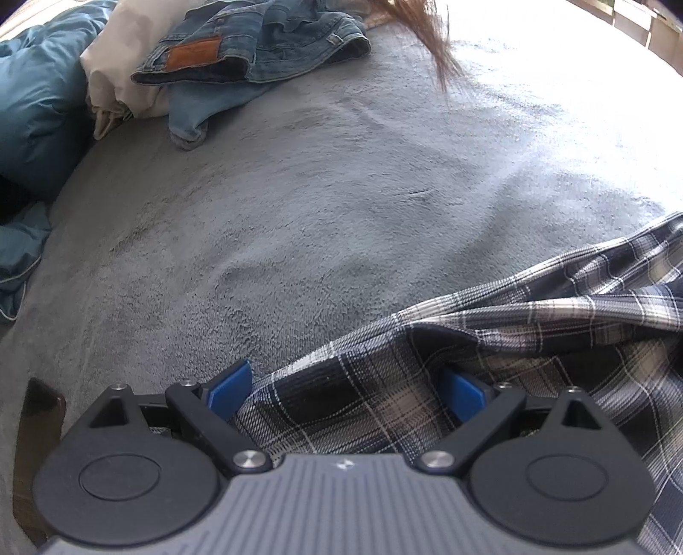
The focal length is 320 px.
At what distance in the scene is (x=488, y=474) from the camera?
0.051 metres

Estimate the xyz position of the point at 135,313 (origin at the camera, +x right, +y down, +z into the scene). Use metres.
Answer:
(-0.150, 0.018, 0.193)

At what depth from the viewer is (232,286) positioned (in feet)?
0.619

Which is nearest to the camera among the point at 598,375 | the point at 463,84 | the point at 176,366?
the point at 598,375

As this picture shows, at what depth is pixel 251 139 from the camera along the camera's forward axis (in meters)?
0.264

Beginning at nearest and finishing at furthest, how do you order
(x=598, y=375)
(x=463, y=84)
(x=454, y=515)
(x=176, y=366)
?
1. (x=454, y=515)
2. (x=598, y=375)
3. (x=176, y=366)
4. (x=463, y=84)

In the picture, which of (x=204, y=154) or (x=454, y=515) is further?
(x=204, y=154)

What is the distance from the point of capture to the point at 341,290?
0.570 ft

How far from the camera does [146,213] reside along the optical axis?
0.244 m

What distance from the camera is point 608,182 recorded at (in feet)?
0.570

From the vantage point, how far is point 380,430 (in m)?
0.130

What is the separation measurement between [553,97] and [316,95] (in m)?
0.252

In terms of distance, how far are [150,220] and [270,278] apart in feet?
0.478

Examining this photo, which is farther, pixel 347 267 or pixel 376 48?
pixel 376 48

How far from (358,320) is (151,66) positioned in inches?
14.02

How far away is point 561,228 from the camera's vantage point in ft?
0.541

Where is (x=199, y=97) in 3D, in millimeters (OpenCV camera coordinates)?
(-158, -207, 273)

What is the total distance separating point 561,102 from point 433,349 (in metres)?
0.303

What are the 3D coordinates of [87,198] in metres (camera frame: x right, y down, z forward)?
(-0.323, -0.113, 0.290)

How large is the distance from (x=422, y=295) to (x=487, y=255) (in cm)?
4.7

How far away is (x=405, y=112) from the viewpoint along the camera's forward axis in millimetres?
244

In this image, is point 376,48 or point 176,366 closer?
point 176,366

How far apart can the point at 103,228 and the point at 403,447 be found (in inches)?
12.81
